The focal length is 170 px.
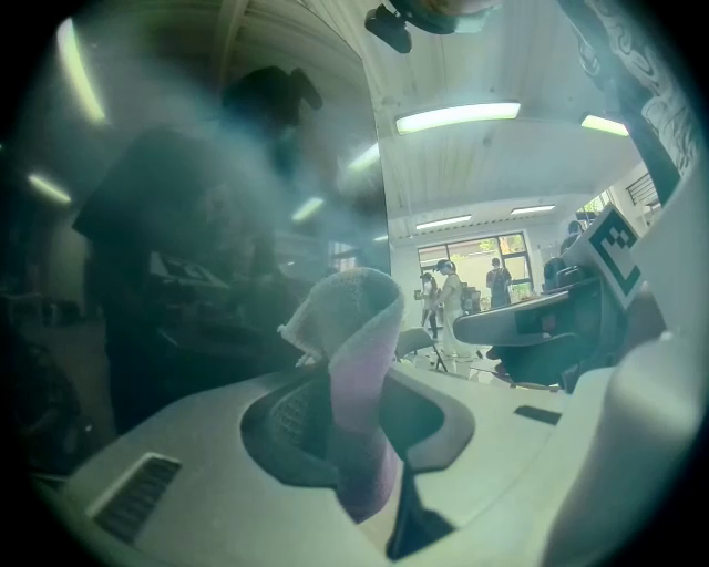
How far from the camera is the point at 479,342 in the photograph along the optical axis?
0.407 ft

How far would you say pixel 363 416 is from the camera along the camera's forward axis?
3.59 inches
